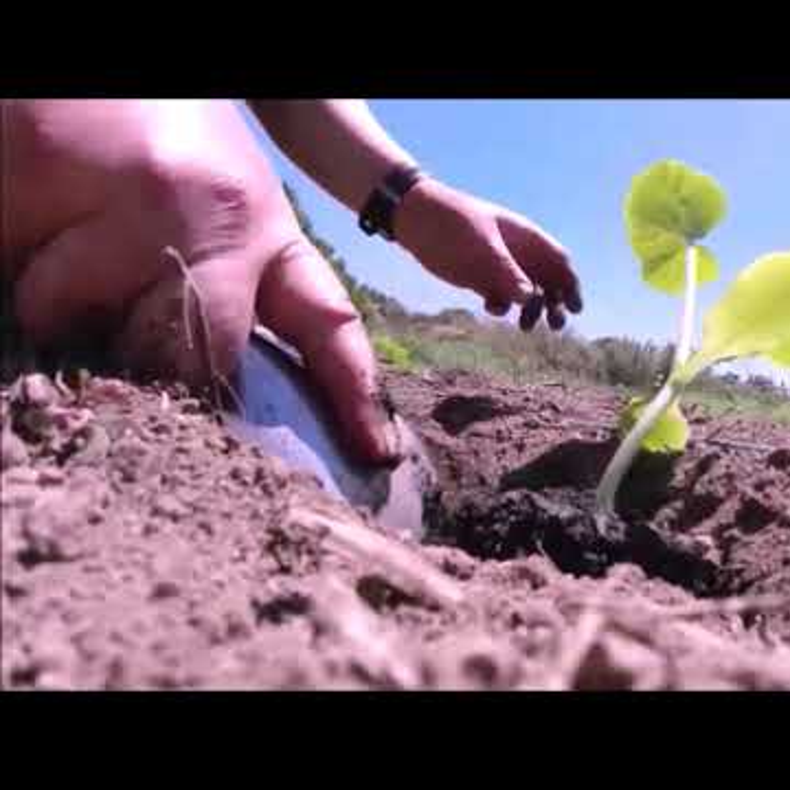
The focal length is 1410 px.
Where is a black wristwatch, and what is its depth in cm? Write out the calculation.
Location: (387, 200)
Edges: (367, 233), (411, 167)
Span in pixels = √((411 - 367)² + (233 - 167)²) = 79 px
True span ≈ 6.0 cm
Distance = focal length × true span / span in pixels = 1410 × 6.0 / 79 = 107.1 cm
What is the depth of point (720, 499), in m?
1.027
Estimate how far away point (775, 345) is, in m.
1.033
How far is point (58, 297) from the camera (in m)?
0.884
